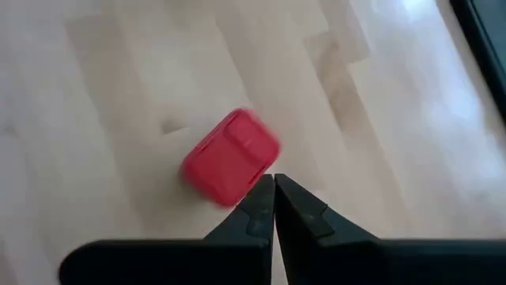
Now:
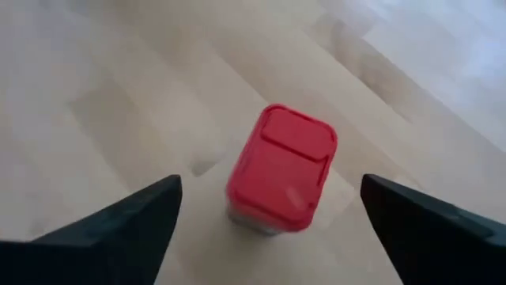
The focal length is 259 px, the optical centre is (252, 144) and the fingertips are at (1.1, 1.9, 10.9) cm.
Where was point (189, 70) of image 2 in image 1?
[187, 33]
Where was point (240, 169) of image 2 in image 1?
[199, 150]
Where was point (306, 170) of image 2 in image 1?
[245, 170]
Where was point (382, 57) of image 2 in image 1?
[355, 90]
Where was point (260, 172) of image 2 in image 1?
[213, 159]
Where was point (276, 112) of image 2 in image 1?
[240, 116]
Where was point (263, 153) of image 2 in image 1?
[220, 146]
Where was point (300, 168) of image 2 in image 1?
[242, 167]
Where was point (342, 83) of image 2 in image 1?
[312, 99]
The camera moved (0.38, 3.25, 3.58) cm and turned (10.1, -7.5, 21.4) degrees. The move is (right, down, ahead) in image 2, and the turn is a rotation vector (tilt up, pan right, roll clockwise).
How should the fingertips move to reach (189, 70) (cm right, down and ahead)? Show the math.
Match in image 1: (187, 33)
Lens distortion: small
Without the rotation = (187, 33) rotated by (-10.1, 7.5, -21.4) degrees = (199, 108)
Disparity in y = 108 - 70 = 38 px
Pixels from centre = 108 - 144 = -36 px
Depth = (focal length × move down - pixels from centre × move ahead) / disparity = (259 × 3.25 - (-36) × 3.58) / 38 = (841.75 - (-128.88)) / 38 = 970.63 / 38 = 25.5 cm
Right of the camera = (x - centre x) × depth / focal length = (189 - 252) × 25.5 / 259 = -6.2 cm
Down from the camera = (y - centre y) × depth / focal length = (70 - 144) × 25.5 / 259 = -7.3 cm
Offset = (right, down, depth) - fingertips = (-6.2, -7.3, 25.5) - (1.1, 1.9, 10.9) = (-7.3, -9.2, 14.6) cm
Is that point where the fingertips would close? no
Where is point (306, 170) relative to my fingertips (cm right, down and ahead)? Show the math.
Match in image 1: (245, 170)
Lens distortion: small
Without the rotation = (245, 170) rotated by (-10.1, 7.5, -21.4) degrees = (298, 211)
Disparity in y = 211 - 170 = 41 px
Pixels from centre = 211 - 144 = 67 px
Depth = (focal length × move down - pixels from centre × move ahead) / disparity = (259 × 3.25 - 67 × 3.58) / 41 = (841.75 - 239.86) / 41 = 601.89 / 41 = 14.7 cm
Right of the camera = (x - centre x) × depth / focal length = (306 - 252) × 14.7 / 259 = 3.1 cm
Down from the camera = (y - centre y) × depth / focal length = (170 - 144) × 14.7 / 259 = 1.5 cm
Offset = (right, down, depth) - fingertips = (3.1, 1.5, 14.7) - (1.1, 1.9, 10.9) = (2.0, -0.4, 3.8) cm
Is that point where the fingertips would close? no
